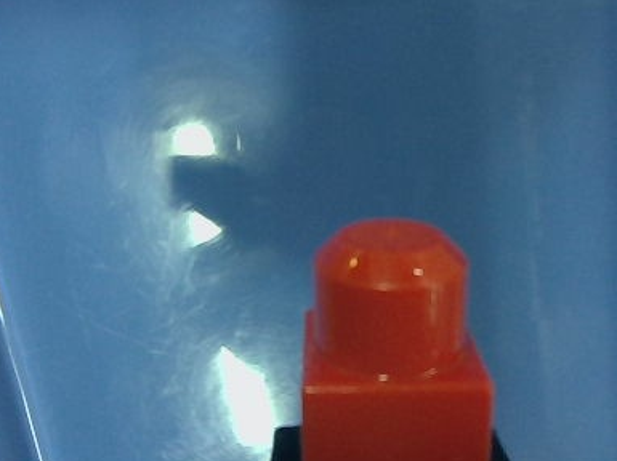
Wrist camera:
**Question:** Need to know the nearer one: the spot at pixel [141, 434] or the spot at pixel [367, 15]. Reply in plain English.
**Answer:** The spot at pixel [367, 15] is nearer.

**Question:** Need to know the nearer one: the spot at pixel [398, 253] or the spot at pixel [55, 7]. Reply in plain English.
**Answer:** The spot at pixel [398, 253] is nearer.

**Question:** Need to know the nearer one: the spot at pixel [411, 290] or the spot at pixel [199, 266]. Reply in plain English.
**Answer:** The spot at pixel [411, 290] is nearer.

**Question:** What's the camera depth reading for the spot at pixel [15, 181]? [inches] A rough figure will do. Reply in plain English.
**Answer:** Maybe 9 inches.

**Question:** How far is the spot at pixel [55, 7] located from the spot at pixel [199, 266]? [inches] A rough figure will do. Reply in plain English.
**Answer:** approx 3 inches

